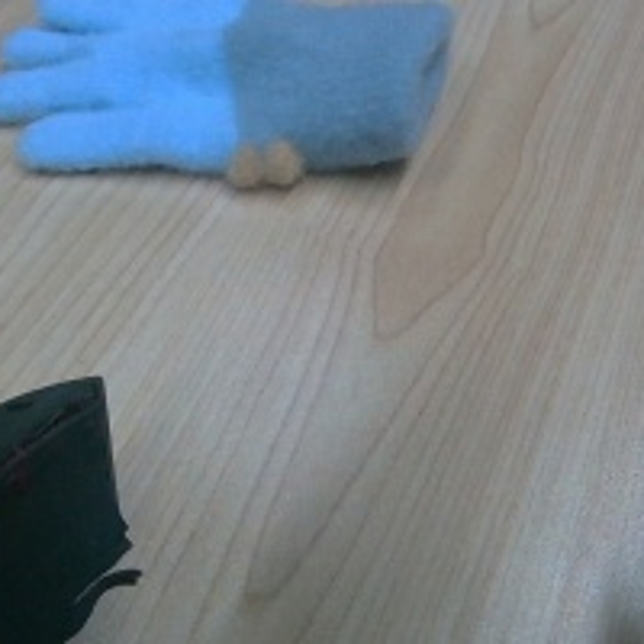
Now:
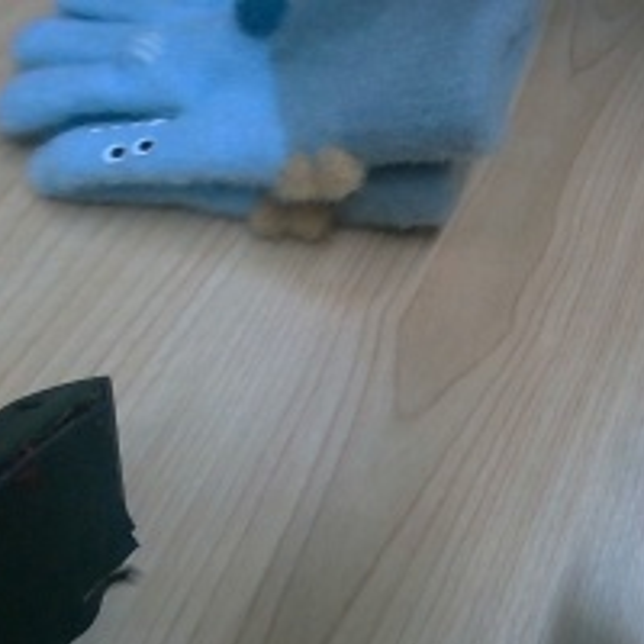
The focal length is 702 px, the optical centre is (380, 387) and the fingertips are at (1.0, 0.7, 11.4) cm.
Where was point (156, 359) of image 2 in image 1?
[145, 303]
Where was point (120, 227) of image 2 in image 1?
[109, 189]
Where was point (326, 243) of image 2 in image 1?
[304, 187]
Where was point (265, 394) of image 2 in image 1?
[250, 326]
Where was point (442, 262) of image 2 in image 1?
[414, 200]
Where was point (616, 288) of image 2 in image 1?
[582, 212]
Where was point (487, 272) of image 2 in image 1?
[458, 207]
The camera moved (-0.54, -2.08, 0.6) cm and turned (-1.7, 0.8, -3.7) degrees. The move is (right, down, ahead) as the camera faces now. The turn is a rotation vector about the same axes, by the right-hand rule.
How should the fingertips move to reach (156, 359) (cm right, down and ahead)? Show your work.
Match in image 1: (145, 303)
Lens distortion: small
With the camera's turn undone = (145, 303) rotated by (1.7, -0.8, 3.7) degrees = (140, 266)
Disparity in y = 266 - 359 = -93 px
Pixels from centre = 266 - 387 = -121 px
Depth = (focal length * move down - pixels from centre * move ahead) / disparity = (702 * (-2.08) - (-121) * 0.6) / (-93) = (-1460.16 - (-72.6)) / (-93) = -1387.56 / (-93) = 14.9 cm
Right of the camera = (x - centre x) * depth / focal length = (156 - 380) * 14.9 / 702 = -4.8 cm
Down from the camera = (y - centre y) * depth / focal length = (359 - 387) * 14.9 / 702 = -0.6 cm
From the fingertips = (right, down, depth) - fingertips = (-4.8, -0.6, 14.9) - (1.0, 0.7, 11.4) = (-5.8, -1.3, 3.5) cm
Would closing now pinch that exact spot? no
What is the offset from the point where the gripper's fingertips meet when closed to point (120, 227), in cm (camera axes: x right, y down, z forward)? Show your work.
Match in image 1: (109, 189)
Lens distortion: small
With the camera's turn undone = (109, 189) rotated by (1.7, -0.8, 3.7) degrees = (109, 147)
Disparity in y = 147 - 227 = -80 px
Pixels from centre = 147 - 387 = -240 px
Depth = (focal length * move down - pixels from centre * move ahead) / disparity = (702 * (-2.08) - (-240) * 0.6) / (-80) = (-1460.16 - (-144)) / (-80) = -1316.16 / (-80) = 16.5 cm
Right of the camera = (x - centre x) * depth / focal length = (120 - 380) * 16.5 / 702 = -6.1 cm
Down from the camera = (y - centre y) * depth / focal length = (227 - 387) * 16.5 / 702 = -3.8 cm
From the fingertips = (right, down, depth) - fingertips = (-6.1, -3.8, 16.5) - (1.0, 0.7, 11.4) = (-7.1, -4.5, 5.1) cm
Would closing now pinch that exact spot? no
